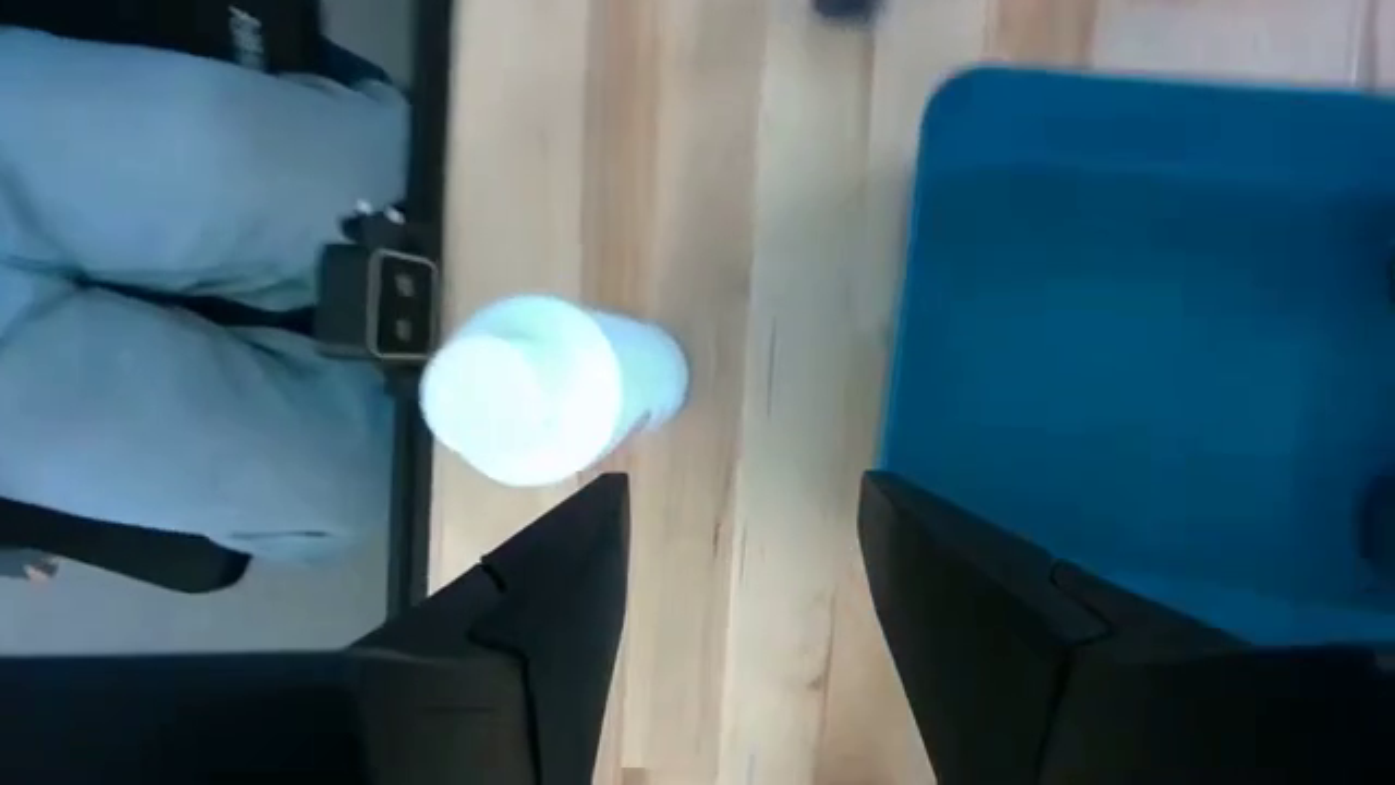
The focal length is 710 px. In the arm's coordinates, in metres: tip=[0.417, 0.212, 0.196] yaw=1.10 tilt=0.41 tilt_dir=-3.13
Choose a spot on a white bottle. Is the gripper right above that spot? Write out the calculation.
White bottle: at (546, 391)
Where the gripper would land: (809, 431)
Offset right in the picture ~ -0.054 m
Offset up in the picture ~ 0.018 m
Picture right, in the arm's axes = (cos(yaw), sin(yaw)) = (cos(1.10), sin(1.10)) = (0.454, 0.891)
Picture up, in the arm's axes = (-sin(yaw), cos(yaw)) = (-0.891, 0.454)
Move = offset right * picture right + offset up * picture up = -0.054 * (0.454, 0.891) + 0.018 * (-0.891, 0.454) = (-0.041, -0.040) m
Goal = tip + move = (0.417, 0.212) + (-0.041, -0.040) = (0.376, 0.172) m
Distance to move = sqrt((-0.041)**2 + (-0.040)**2) = 0.057 m
Lined up (within 0.02 m)? 0.057 >= 0.02, so no
